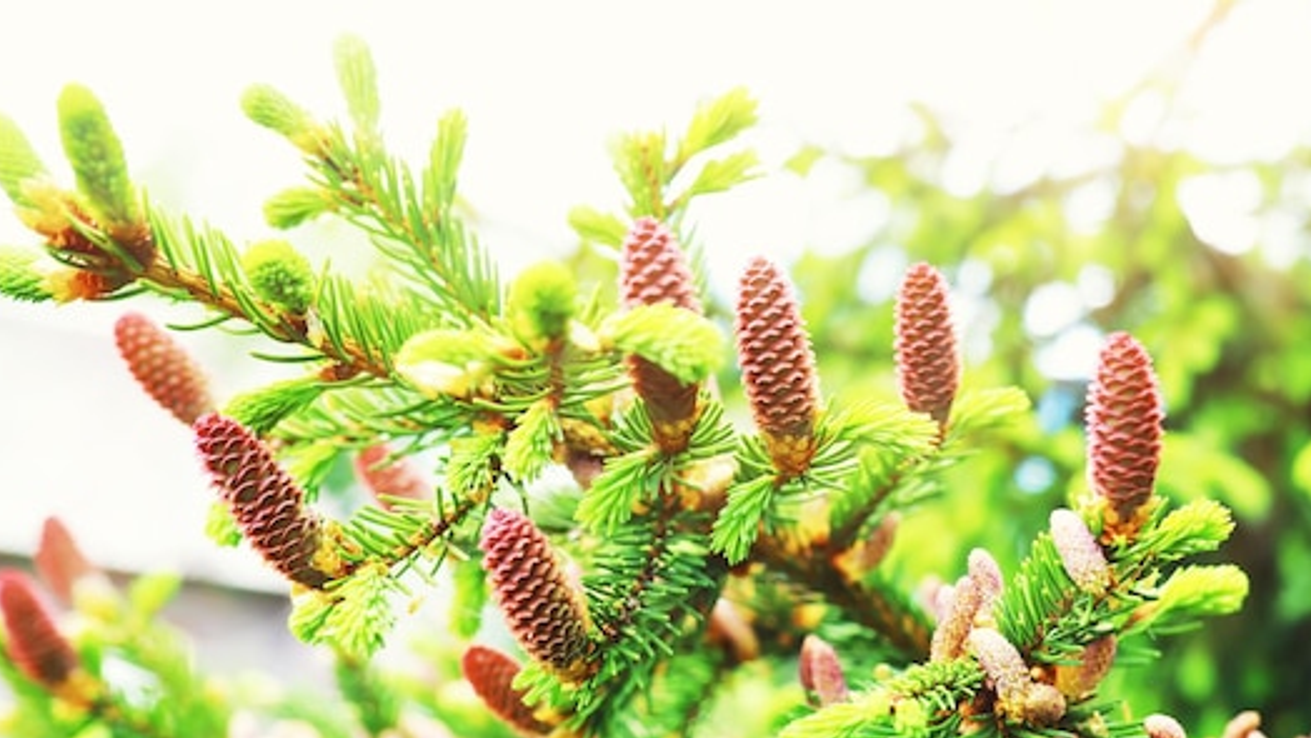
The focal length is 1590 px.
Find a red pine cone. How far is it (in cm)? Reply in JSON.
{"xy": [659, 288], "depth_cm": 33.1}
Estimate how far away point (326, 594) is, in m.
0.335
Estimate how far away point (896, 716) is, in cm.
32.7
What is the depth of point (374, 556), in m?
0.343
